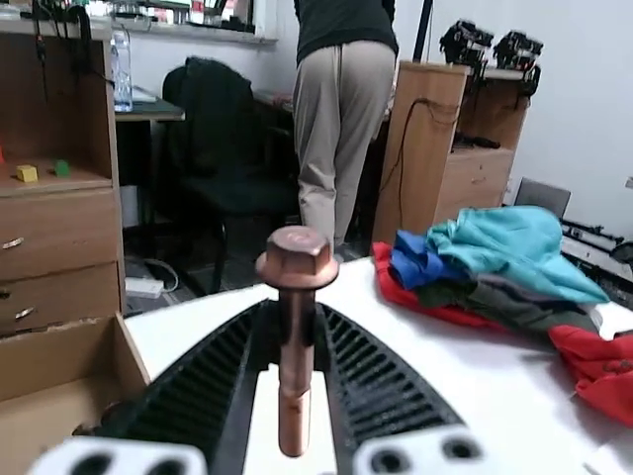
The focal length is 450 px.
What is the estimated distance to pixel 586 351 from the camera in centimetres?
39.3

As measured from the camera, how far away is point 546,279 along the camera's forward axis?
1.500 ft

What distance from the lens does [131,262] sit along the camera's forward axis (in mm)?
2210

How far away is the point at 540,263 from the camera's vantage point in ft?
1.696

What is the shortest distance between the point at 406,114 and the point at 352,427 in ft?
7.642

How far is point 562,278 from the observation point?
472 millimetres

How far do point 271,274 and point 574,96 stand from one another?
2927mm

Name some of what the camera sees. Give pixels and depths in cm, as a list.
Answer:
- copper bolt (295, 298): 12.4 cm

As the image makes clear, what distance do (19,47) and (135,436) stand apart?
4.595 ft

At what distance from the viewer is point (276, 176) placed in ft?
7.650

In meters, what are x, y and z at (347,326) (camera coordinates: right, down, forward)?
(0.008, 0.024, 0.121)

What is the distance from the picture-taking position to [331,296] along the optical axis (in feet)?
1.714

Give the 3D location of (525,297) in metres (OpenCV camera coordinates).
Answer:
(0.213, 0.061, 0.457)

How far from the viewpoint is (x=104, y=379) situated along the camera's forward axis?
0.357 metres

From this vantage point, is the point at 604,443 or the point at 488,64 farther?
the point at 488,64

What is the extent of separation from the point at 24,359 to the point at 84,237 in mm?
918

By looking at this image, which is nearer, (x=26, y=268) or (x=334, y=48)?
(x=26, y=268)
